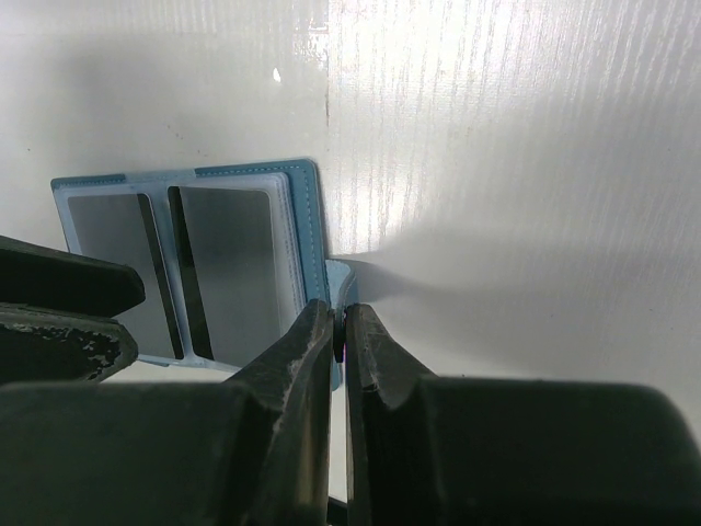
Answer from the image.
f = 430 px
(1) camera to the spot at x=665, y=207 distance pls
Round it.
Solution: Estimated at 13 cm.
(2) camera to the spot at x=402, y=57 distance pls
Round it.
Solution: Estimated at 14 cm.
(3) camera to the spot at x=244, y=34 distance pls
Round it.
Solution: Estimated at 16 cm.
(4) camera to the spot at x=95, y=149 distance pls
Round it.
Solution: Estimated at 21 cm.
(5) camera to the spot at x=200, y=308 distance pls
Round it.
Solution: Estimated at 21 cm.
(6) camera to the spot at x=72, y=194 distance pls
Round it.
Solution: Estimated at 22 cm.
